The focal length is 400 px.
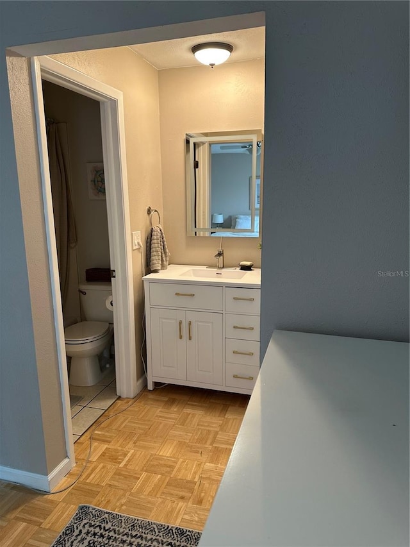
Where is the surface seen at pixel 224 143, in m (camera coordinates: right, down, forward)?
(0.15, -0.98, 3.01)

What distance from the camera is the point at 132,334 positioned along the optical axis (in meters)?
2.83

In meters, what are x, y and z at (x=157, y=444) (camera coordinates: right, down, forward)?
(-0.28, 1.02, 2.36)

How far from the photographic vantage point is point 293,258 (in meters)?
1.38

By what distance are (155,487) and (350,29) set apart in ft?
6.92

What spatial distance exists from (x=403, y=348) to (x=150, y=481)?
1.48 metres

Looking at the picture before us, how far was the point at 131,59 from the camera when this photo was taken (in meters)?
2.65

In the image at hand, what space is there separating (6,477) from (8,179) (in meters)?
1.49

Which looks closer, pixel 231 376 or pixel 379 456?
pixel 379 456

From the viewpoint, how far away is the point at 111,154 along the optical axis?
252 centimetres

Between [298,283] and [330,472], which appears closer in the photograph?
[330,472]

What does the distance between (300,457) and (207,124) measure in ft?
8.92

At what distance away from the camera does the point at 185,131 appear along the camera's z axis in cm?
308

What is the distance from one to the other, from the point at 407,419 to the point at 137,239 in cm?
221

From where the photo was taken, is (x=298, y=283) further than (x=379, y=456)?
Yes

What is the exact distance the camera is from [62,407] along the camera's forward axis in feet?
6.73

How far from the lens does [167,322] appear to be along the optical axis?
2834mm

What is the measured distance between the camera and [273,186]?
4.43 feet

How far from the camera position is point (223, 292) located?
2.68 m

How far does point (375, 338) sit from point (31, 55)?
175 cm

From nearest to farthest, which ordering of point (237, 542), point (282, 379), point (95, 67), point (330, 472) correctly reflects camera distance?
point (237, 542) → point (330, 472) → point (282, 379) → point (95, 67)

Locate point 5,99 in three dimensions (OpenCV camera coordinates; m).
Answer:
(-0.82, -0.72, 1.64)

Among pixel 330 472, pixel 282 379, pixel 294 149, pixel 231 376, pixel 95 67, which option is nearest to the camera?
pixel 330 472
